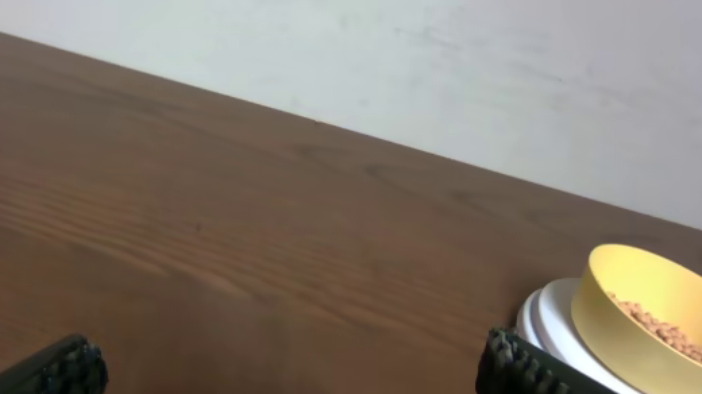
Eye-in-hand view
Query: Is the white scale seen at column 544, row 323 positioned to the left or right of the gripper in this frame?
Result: right
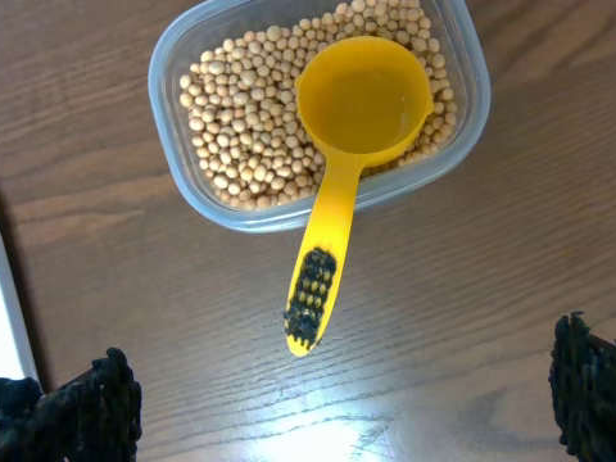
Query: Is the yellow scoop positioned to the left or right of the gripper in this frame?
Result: right
